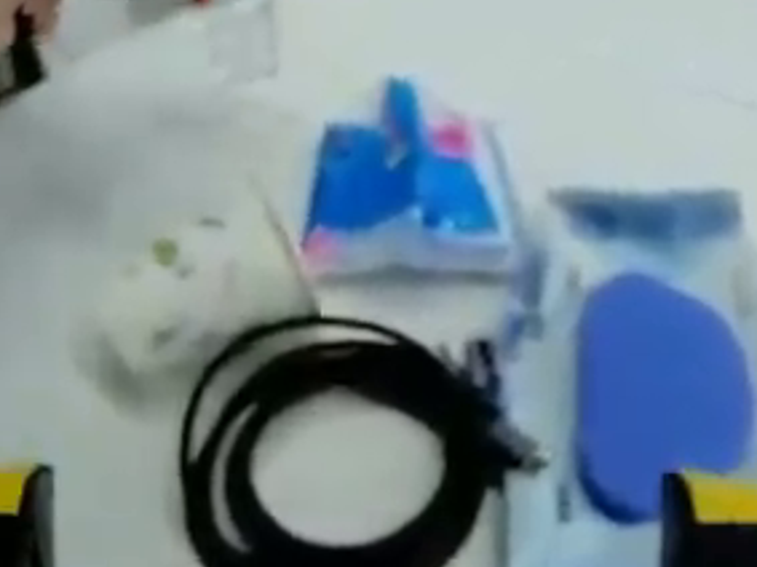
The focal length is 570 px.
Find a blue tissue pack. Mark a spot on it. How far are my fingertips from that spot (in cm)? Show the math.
Where the fingertips would meet: pixel (393, 457), depth ≈ 12.8 cm
Blue tissue pack: pixel (413, 188), depth ≈ 26.8 cm
Forward = object depth - fingertip depth = 26.8 - 12.8 = 14.0 cm
Right of the fingertips ≈ 2.1 cm
Down from the fingertips ≈ -7.3 cm
Distance = √(forward² + right² + down²) = √(14.0² + 2.1² + (-7.3)²) = 15.9 cm
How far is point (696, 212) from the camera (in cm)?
23.7
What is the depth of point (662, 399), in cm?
18.0
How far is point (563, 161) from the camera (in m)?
0.321
